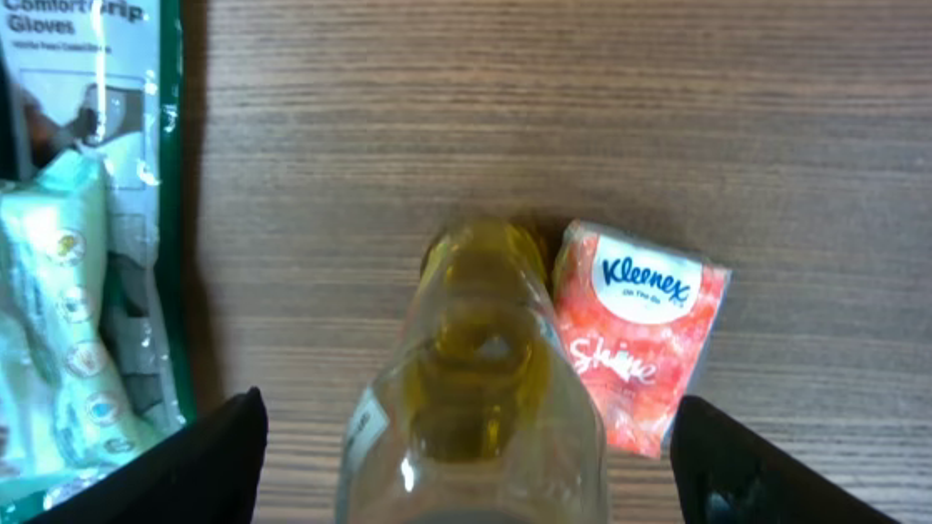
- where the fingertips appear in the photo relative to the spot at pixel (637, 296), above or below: below
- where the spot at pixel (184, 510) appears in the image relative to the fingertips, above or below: below
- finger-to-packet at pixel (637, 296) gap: 10.0 cm
